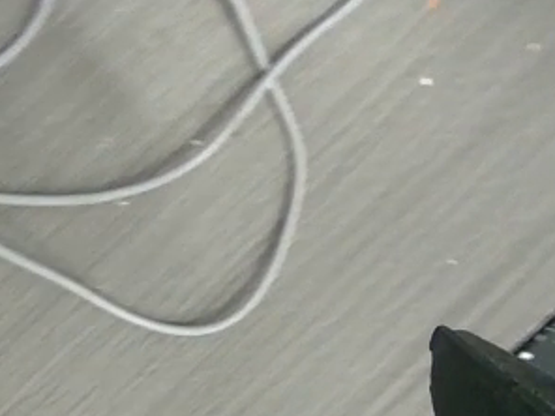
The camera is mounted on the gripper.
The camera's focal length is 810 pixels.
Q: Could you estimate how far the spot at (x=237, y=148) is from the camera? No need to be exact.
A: Its depth is about 30 cm.
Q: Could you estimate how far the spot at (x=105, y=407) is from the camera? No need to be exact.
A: Its depth is about 31 cm.
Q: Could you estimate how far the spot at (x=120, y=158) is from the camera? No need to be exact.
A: Its depth is about 29 cm.
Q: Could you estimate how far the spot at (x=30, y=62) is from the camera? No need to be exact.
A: Its depth is about 27 cm.
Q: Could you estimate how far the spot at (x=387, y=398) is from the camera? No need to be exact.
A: Its depth is about 36 cm.
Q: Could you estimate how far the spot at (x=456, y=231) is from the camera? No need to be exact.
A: Its depth is about 35 cm.
